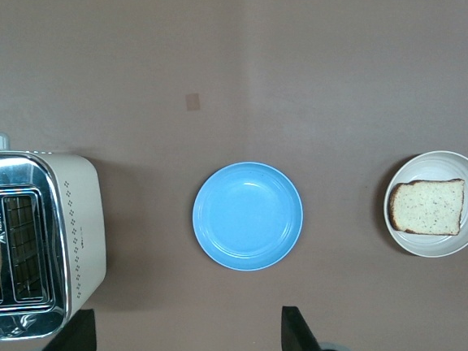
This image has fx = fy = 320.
If I rotate the picture 90 degrees clockwise, is the gripper above or below the toaster?
Below.
Which side of centre would the toaster appear on in a copy of this photo wrongly mirrored left-to-right twice, right or left?
Left.
